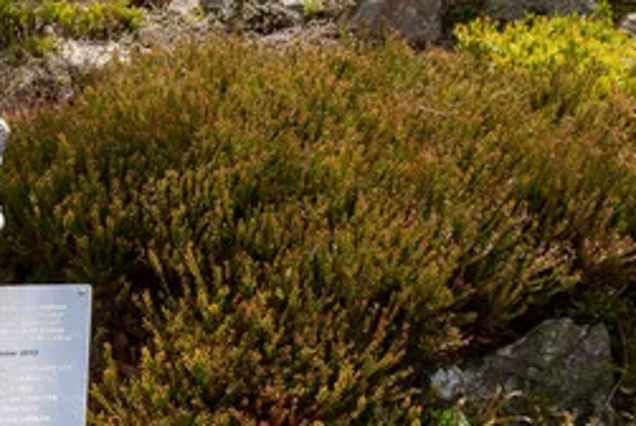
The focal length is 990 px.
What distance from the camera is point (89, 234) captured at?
294 centimetres

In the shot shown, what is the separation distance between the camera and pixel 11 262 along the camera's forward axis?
3.13 meters

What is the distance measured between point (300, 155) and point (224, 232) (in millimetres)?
415

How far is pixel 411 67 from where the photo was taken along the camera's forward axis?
4309mm

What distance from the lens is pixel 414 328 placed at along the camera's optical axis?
9.15ft

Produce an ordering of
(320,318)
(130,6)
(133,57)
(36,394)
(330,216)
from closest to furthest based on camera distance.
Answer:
(36,394)
(320,318)
(330,216)
(133,57)
(130,6)

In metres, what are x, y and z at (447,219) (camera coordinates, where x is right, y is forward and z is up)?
(0.37, 2.97, -0.01)

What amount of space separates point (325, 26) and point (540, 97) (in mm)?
1958

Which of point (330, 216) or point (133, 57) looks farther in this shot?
point (133, 57)

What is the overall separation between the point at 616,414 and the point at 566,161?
0.80m

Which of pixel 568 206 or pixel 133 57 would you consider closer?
pixel 568 206

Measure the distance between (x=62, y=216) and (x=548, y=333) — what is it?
1474 millimetres

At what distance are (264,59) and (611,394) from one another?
1.99 metres

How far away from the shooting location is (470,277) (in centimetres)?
304

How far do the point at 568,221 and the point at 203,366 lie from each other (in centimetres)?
136

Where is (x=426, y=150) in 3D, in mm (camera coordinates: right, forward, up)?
(355, 3310, 208)

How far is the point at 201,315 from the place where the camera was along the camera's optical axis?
2.69 metres

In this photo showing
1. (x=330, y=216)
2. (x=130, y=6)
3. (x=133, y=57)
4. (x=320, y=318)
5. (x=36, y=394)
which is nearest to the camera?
(x=36, y=394)

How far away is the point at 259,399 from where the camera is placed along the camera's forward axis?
239 cm

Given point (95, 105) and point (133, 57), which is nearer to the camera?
point (95, 105)

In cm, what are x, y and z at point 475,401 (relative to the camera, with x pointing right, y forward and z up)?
(43, 286, -52)

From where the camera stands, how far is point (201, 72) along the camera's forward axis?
384 cm

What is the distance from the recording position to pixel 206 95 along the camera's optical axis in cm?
351
